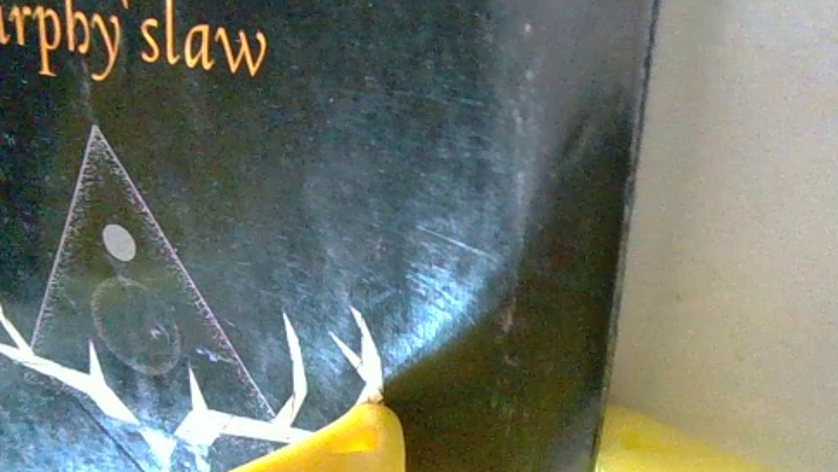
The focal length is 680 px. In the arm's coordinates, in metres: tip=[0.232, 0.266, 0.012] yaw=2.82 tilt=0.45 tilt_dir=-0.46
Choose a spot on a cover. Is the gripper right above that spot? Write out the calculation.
Cover: at (296, 49)
Where the gripper would land: (500, 443)
Gap right in the image ≈ -0.019 m
Gap up in the image ≈ 0.055 m
Image right, in the arm's axes = (cos(yaw), sin(yaw)) = (cos(2.82), sin(2.82)) = (-0.949, 0.316)
Image up, in the arm's axes = (-sin(yaw), cos(yaw)) = (-0.316, -0.949)
Move = gap right × image right + gap up × image up = -0.019 × (-0.949, 0.316) + 0.055 × (-0.316, -0.949) = (0.001, -0.058) m
Target = tip + move = (0.232, 0.266) + (0.001, -0.058) = (0.233, 0.208) m
Length of the move = √(0.001² + (-0.058)²) = 0.058 m
Lined up (within 0.02 m)? 0.058 ≥ 0.02, so no
